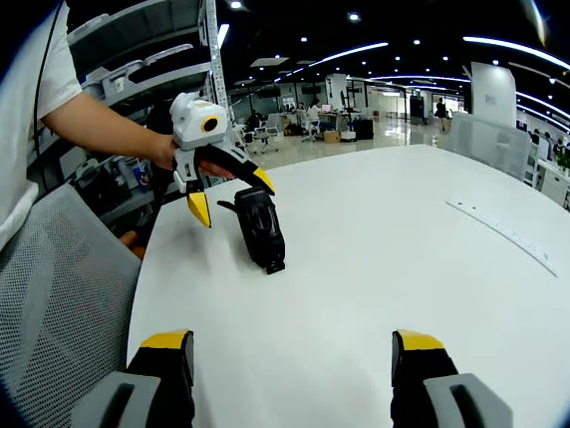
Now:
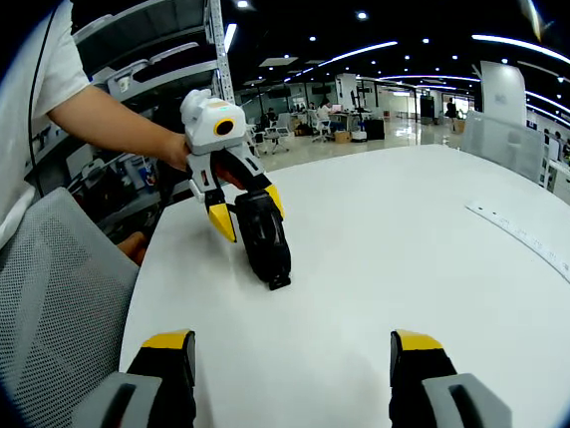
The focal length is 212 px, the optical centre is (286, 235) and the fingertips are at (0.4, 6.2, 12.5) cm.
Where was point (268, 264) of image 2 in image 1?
[264, 254]
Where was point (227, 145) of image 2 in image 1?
[211, 140]
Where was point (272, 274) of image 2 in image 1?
[269, 261]
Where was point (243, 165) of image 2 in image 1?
[228, 154]
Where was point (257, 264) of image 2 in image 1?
[255, 252]
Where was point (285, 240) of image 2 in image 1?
[280, 231]
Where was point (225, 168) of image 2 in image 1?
[211, 161]
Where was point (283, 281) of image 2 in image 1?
[279, 266]
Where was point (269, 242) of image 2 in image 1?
[266, 233]
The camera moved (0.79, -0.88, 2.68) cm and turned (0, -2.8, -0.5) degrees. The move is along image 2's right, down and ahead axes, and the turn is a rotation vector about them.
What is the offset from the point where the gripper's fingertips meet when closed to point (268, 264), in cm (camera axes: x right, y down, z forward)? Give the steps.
Same point in image 1: (264, 254)
Lens distortion: too large to triangulate
Depth by eye ~ 21.6 cm
Right of the camera = (x - centre x) * depth / focal length = (268 - 286) * 21.6 / 212 = -1.8 cm
Down from the camera = (y - centre y) * depth / focal length = (264 - 235) * 21.6 / 212 = 3.0 cm
Offset = (right, down, depth) - fingertips = (-1.8, 3.0, 21.6) - (0.4, 6.2, 12.5) = (-2.2, -3.2, 9.1) cm
Between the fingers? no
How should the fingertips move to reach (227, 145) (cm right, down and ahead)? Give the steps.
Same point in image 1: (211, 140)
Lens distortion: too large to triangulate
Depth by eye ~ 26.1 cm
Right of the camera ~ -7.9 cm
Down from the camera ~ -12.2 cm
Offset = (right, down, depth) - fingertips = (-7.9, -12.2, 26.1) - (0.4, 6.2, 12.5) = (-8.3, -18.4, 13.6) cm
Between the fingers? no
